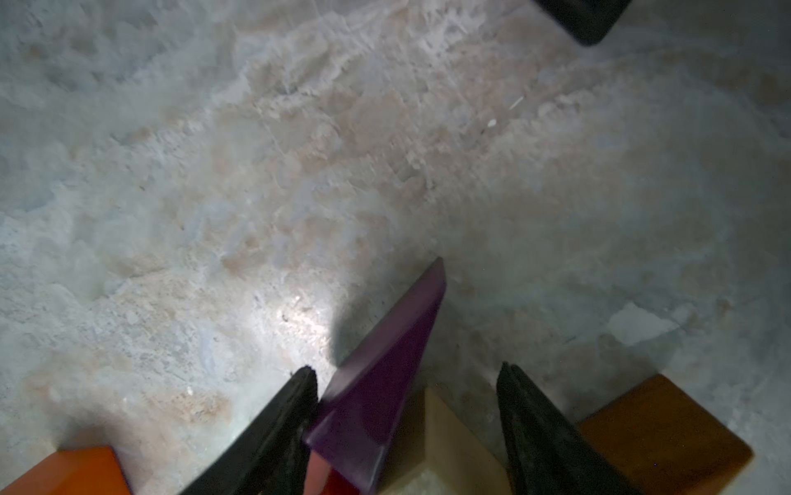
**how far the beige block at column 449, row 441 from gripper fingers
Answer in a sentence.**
The beige block at column 449, row 441 is 0.018 metres away.

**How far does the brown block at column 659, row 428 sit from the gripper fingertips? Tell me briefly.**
Something like 0.079 metres.

